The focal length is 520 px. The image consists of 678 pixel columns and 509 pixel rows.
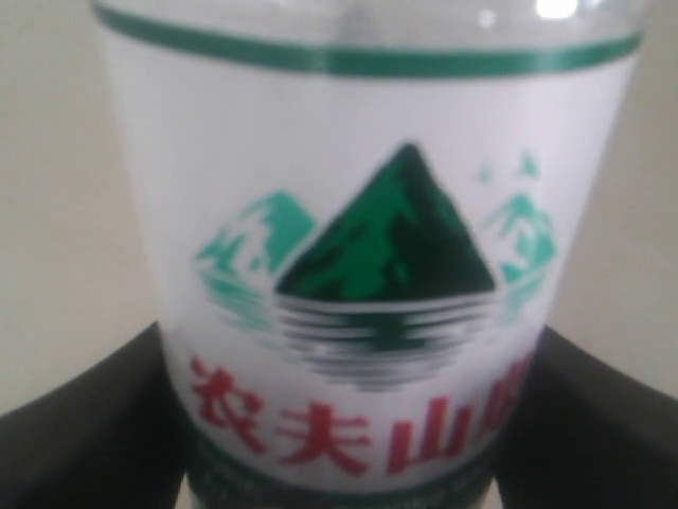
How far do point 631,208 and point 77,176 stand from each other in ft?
1.104

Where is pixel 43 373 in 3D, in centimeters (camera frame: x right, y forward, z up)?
(-16.6, 29.9, -8.1)

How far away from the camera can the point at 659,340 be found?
31.0 cm

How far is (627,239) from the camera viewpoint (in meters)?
0.320

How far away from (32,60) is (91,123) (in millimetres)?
58

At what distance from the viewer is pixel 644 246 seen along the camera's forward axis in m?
0.319

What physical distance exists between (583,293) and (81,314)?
0.295 metres

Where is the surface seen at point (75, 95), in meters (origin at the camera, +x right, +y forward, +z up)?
(-0.160, 0.323, 0.083)

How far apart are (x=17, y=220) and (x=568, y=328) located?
333 millimetres

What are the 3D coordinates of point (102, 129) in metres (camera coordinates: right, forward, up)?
(-0.143, 0.320, 0.061)

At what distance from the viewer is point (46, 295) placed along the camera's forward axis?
305 mm

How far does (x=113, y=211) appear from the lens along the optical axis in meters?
0.312

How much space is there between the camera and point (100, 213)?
31.1cm

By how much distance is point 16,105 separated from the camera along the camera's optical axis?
32.4 cm

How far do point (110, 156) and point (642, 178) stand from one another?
0.326 metres

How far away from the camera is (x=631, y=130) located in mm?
331

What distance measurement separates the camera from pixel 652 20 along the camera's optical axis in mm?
344

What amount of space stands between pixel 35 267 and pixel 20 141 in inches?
3.10
